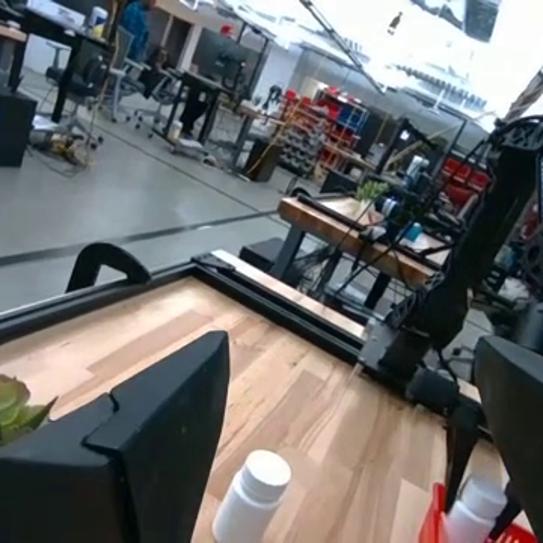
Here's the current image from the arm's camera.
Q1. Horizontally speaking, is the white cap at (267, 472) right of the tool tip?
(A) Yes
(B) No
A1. B

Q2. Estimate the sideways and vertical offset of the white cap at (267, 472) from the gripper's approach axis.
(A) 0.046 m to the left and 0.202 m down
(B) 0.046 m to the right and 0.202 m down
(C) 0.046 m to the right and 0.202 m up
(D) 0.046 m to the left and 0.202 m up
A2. A

